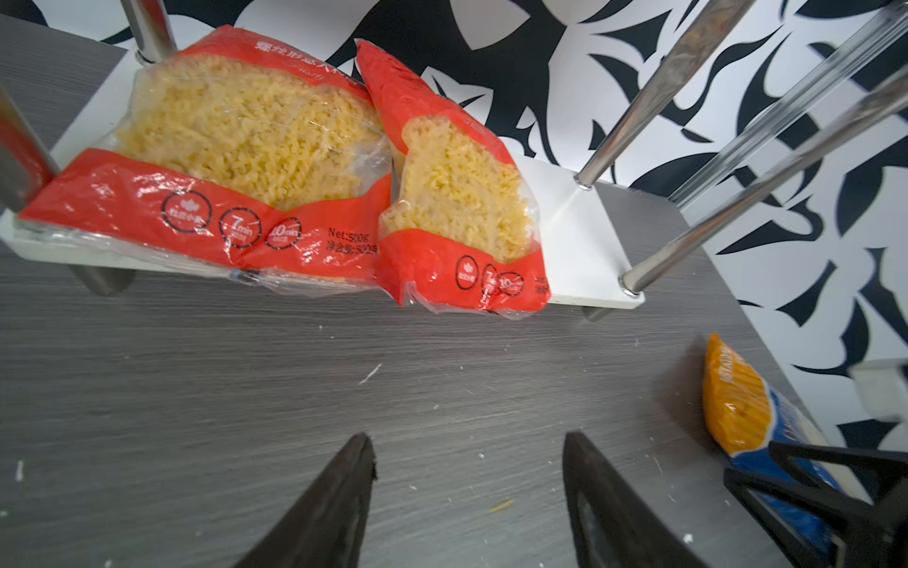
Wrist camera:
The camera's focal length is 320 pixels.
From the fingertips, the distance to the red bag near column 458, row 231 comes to 15.0 centimeters.
